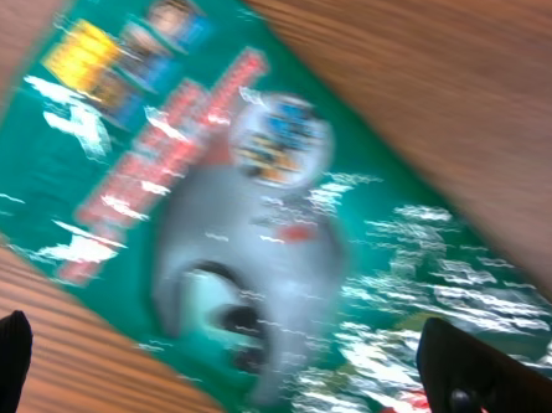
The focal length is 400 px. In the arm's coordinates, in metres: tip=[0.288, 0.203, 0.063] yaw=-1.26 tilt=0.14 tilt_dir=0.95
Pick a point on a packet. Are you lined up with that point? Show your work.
Packet: at (182, 179)
Going straight down, the gripper lands at: (240, 216)
Error right in the image ≈ -0.024 m
Error up in the image ≈ 0.015 m
Image right, in the arm's axes = (cos(yaw), sin(yaw)) = (cos(-1.26), sin(-1.26)) = (0.306, -0.952)
Image up, in the arm's axes = (-sin(yaw), cos(yaw)) = (0.952, 0.306)
Move = error right · image right + error up · image up = -0.024 · (0.306, -0.952) + 0.015 · (0.952, 0.306) = (0.007, 0.027) m
New position = tip + move = (0.288, 0.203) + (0.007, 0.027) = (0.295, 0.230) m
Length of the move = √(0.007² + 0.027²) = 0.028 m
Lined up (within 0.02 m)? 0.028 ≥ 0.02, so no
